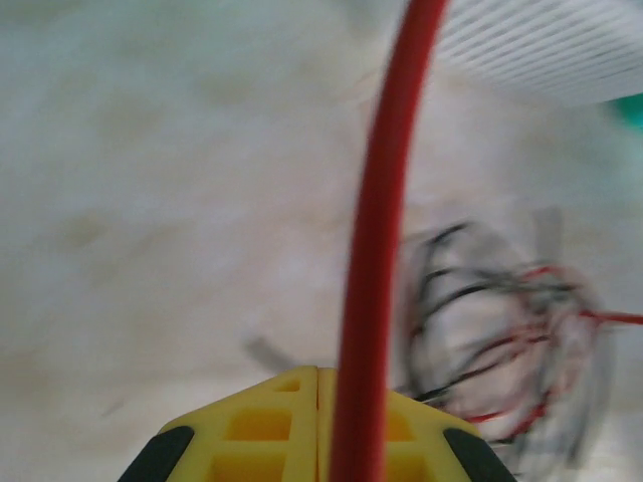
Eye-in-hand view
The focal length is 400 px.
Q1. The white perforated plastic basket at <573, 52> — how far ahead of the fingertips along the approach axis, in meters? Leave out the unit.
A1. 0.170

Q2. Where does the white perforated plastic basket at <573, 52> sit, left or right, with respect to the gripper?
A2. right

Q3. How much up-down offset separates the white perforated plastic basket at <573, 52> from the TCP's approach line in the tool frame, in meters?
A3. up by 0.072

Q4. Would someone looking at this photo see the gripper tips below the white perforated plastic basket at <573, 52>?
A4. yes

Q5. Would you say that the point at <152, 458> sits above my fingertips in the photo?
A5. no

